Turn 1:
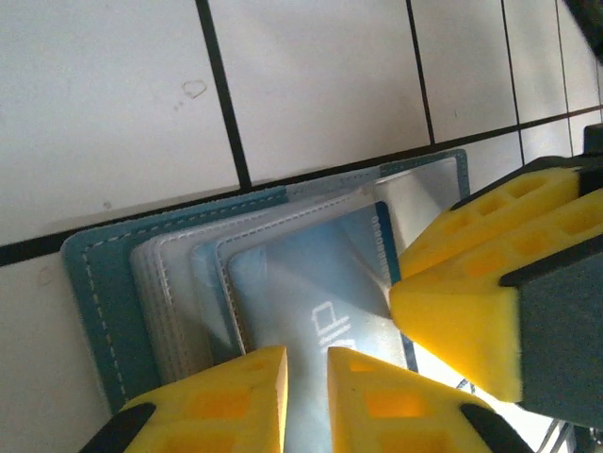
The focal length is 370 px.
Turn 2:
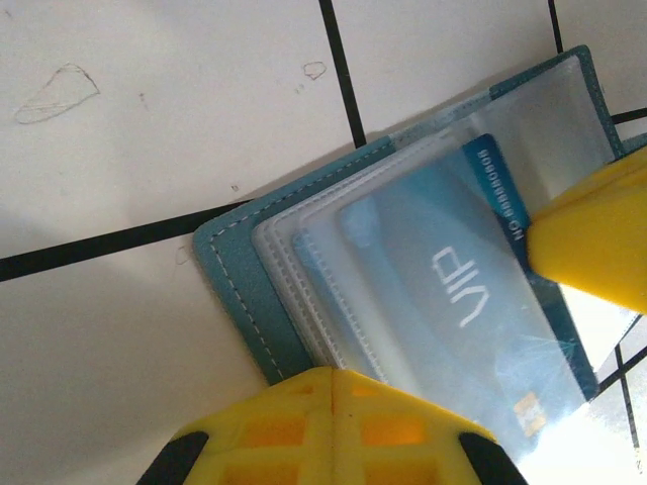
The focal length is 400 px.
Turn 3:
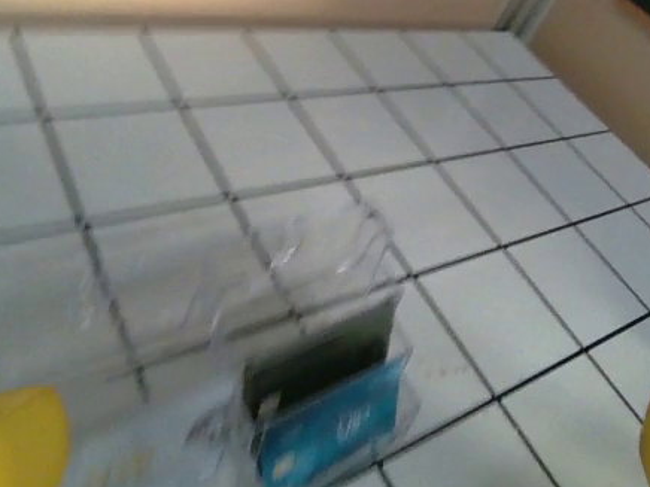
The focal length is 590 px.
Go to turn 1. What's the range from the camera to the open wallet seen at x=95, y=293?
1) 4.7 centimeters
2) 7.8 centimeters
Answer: 2)
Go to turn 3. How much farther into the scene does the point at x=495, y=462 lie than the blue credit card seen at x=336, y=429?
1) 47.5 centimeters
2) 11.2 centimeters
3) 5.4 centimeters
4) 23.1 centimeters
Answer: 3)
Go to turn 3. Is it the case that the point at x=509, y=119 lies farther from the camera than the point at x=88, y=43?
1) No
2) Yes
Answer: 2)
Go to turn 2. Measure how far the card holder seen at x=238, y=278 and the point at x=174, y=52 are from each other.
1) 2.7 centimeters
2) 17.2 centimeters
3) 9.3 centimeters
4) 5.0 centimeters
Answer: 4)
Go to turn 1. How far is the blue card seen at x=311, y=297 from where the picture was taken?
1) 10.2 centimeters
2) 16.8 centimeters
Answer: 1)
